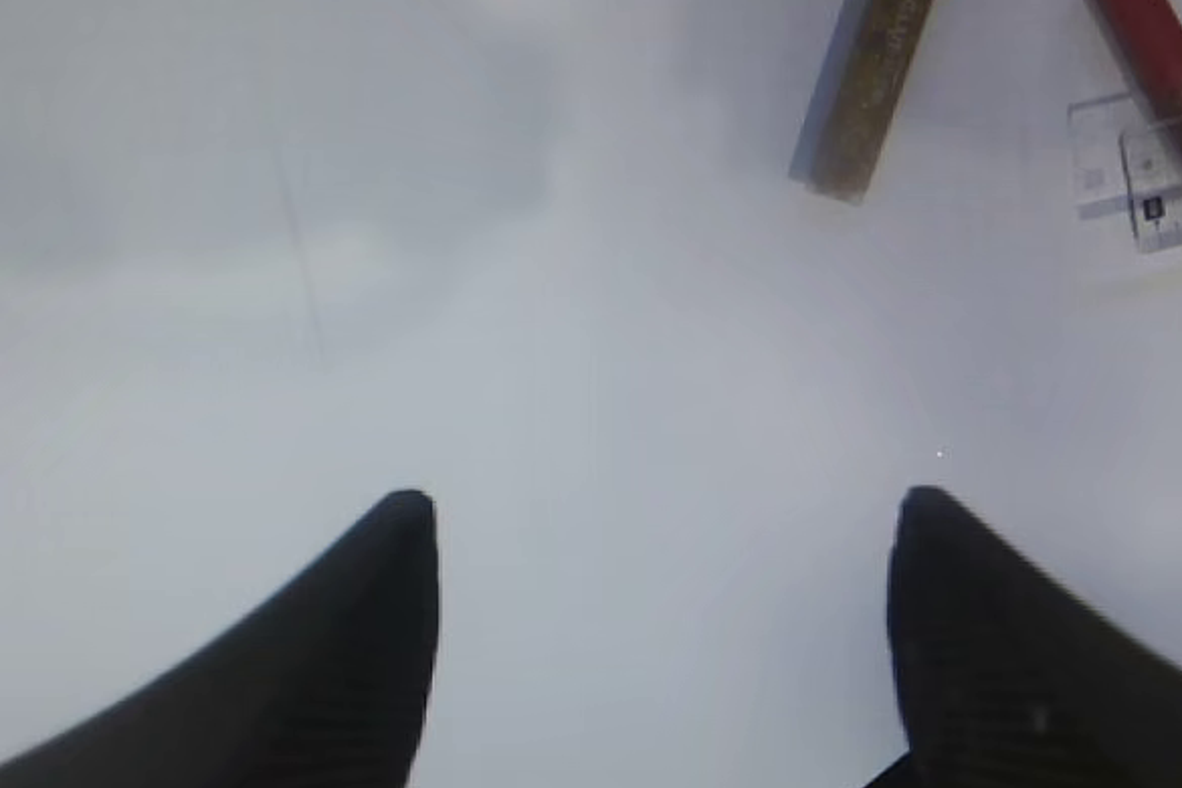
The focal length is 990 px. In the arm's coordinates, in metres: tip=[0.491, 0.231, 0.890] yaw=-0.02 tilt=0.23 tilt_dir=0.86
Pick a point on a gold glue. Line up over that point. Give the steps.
Gold glue: pixel (888, 29)
Going straight down, the gripper lands at: (585, 329)
Error right in the picture ≈ 0.069 m
Error up in the picture ≈ 0.070 m
Picture right, in the arm's axes = (cos(yaw), sin(yaw)) = (cos(-0.02), sin(-0.02)) = (1.000, -0.020)
Picture up, in the arm's axes = (-sin(yaw), cos(yaw)) = (0.020, 1.000)
Move = error right × picture right + error up × picture up = 0.069 × (1.000, -0.020) + 0.070 × (0.020, 1.000) = (0.070, 0.069) m
New position = tip + move = (0.491, 0.231) + (0.070, 0.069) = (0.561, 0.300) m
Length of the move = √(0.070² + 0.069²) = 0.098 m
Already lined up (within 0.02 m)? 0.098 ≥ 0.02, so no
